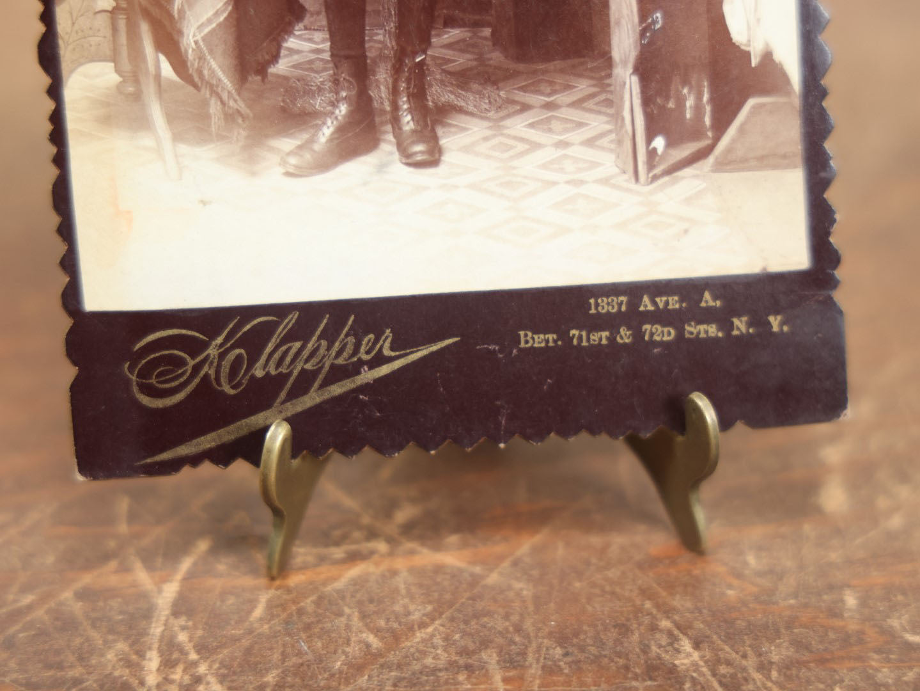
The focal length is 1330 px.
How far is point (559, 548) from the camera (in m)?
0.18
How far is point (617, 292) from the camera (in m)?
0.18
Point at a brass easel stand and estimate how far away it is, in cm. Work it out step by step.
Pixel: (652, 452)
Opposite edges: (262, 492), (715, 463)
Span in pixels = sqrt((715 - 262)**2 + (492 - 463)**2) = 454 px
Actual span ~ 6.2 cm
Distance = focal length * actual span / span in pixels = 1330 * 6.2 / 454 = 18.2 cm
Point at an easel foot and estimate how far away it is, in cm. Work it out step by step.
Pixel: (683, 466)
Opposite edges: (685, 546), (690, 395)
Span in pixels = sqrt((690 - 685)**2 + (546 - 395)**2) = 151 px
Actual span ~ 2.1 cm
Distance = focal length * actual span / span in pixels = 1330 * 2.1 / 151 = 18.5 cm
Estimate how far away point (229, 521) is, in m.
0.20
